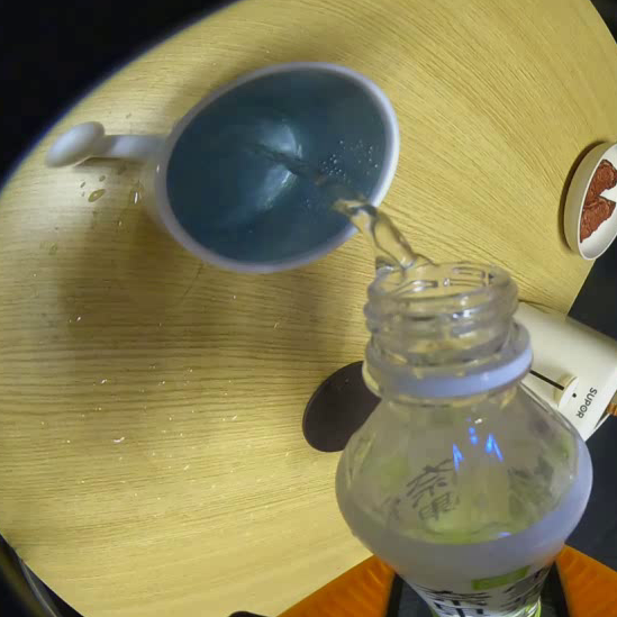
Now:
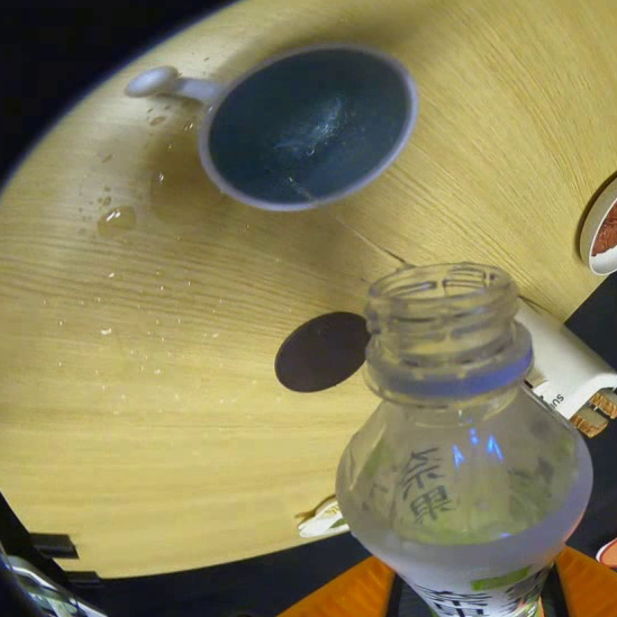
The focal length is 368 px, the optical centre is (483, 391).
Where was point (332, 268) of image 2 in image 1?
[336, 319]
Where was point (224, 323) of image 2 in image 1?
[241, 401]
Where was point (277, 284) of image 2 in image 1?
[283, 350]
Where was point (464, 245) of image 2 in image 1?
[458, 263]
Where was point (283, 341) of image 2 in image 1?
[305, 405]
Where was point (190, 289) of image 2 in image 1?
[194, 376]
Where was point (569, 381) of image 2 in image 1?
[597, 372]
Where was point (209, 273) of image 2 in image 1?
[209, 354]
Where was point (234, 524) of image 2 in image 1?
[306, 590]
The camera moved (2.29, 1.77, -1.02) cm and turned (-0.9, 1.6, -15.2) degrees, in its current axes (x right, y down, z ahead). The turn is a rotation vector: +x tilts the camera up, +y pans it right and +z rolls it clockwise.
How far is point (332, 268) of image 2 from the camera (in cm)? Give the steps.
In image 1: (336, 319)
Lens distortion: too large to triangulate
Depth by eye ≈ 24.3 cm
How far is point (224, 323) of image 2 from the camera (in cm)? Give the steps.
In image 1: (241, 401)
Lens distortion: too large to triangulate
Depth by eye ≈ 20.8 cm
